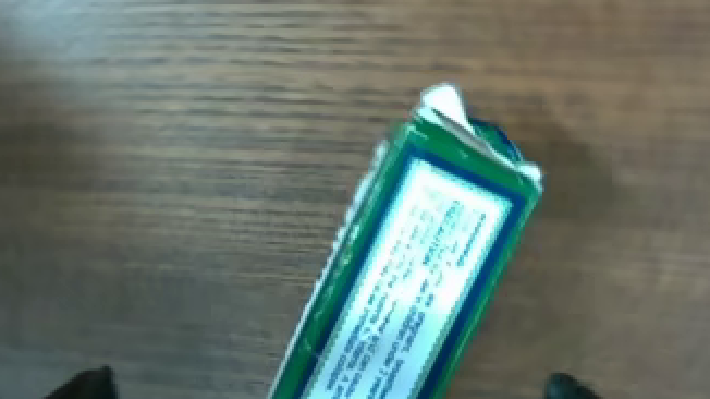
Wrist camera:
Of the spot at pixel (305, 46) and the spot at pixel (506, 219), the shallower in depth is the spot at pixel (506, 219).
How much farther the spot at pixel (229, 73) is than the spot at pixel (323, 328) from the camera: 1 in.
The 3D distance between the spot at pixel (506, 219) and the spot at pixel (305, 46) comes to 2 in.
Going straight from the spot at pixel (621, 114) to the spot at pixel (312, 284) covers 3 in.
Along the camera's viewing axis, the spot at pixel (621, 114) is 6 in out.
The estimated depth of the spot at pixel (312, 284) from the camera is 6 in.
